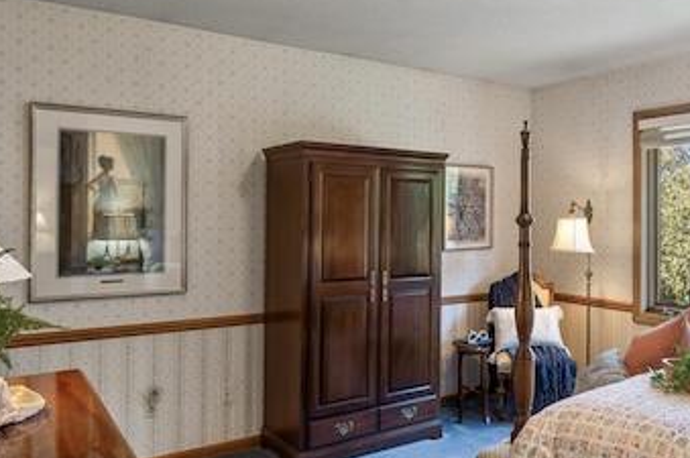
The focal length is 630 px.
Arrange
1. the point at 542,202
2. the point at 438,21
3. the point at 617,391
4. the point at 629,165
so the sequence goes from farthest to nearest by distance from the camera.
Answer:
the point at 542,202 → the point at 629,165 → the point at 438,21 → the point at 617,391

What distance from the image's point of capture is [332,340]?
12.4 feet

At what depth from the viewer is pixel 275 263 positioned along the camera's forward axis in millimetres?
4050

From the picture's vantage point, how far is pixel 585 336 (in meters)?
4.57

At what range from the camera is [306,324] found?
3723 mm

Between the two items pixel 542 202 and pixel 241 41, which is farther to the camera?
pixel 542 202

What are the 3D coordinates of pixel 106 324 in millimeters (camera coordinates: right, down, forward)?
(-1290, 535, 3762)

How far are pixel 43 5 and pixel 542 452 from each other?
3321 mm

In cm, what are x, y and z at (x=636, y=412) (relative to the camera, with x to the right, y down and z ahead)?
(95, 60, 194)

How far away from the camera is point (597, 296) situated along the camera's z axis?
449 cm

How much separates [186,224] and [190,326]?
61 centimetres

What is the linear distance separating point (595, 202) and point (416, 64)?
5.51ft

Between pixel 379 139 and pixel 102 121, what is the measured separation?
5.80 ft

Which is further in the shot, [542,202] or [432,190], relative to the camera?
[542,202]

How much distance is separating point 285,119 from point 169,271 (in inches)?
47.6

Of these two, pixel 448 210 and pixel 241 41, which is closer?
pixel 241 41

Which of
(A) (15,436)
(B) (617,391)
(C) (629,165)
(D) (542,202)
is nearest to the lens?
(A) (15,436)

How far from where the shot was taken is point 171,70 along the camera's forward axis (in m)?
3.91

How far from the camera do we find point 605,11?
3.22 metres

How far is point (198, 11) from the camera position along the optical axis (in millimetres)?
3628

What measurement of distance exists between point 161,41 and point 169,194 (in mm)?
880

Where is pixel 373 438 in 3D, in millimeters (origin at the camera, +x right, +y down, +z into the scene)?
(192, 1302, 3916)

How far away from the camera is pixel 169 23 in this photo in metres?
3.88
